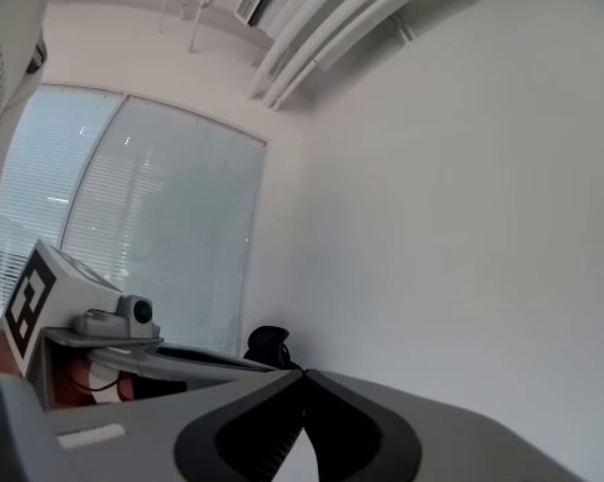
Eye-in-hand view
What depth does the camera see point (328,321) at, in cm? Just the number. 98.3
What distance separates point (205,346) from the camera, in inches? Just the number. 41.1
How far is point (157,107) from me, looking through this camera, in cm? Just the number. 113.3
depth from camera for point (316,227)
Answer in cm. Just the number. 126.5
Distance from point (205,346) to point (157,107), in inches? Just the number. 64.6
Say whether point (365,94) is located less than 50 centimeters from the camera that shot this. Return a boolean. false
